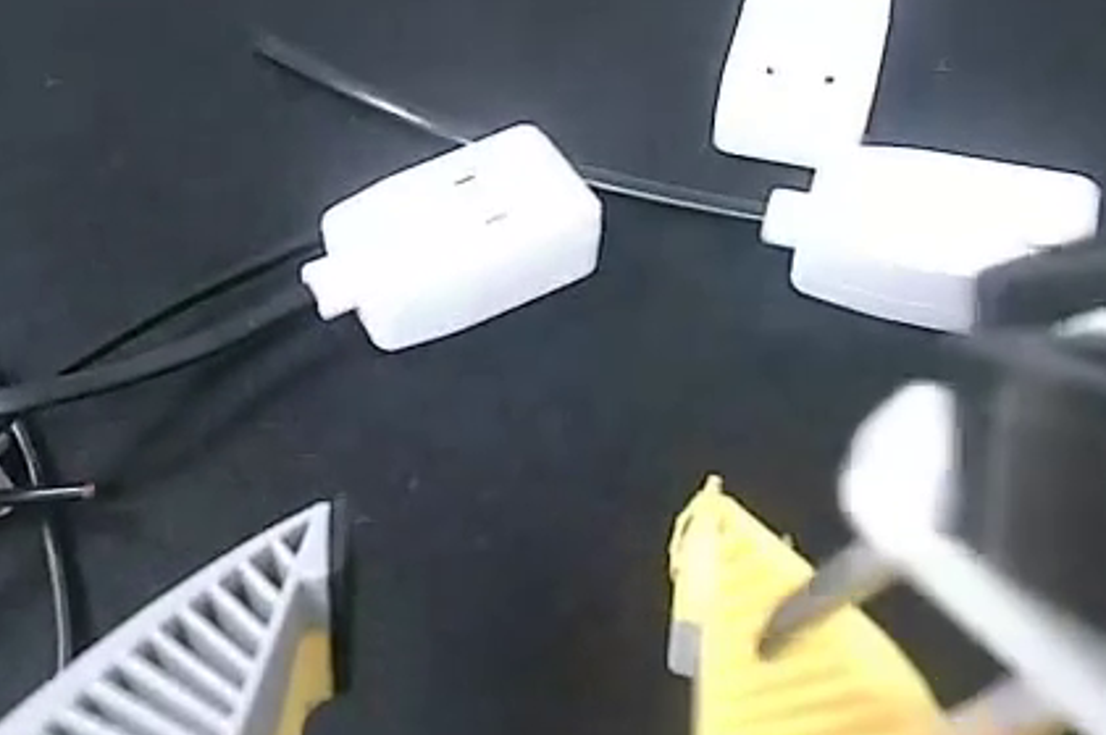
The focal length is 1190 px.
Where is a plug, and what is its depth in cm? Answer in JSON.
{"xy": [487, 227], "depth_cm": 23.1}
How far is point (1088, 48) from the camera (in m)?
0.27
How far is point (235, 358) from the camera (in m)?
0.24
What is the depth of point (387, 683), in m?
0.20
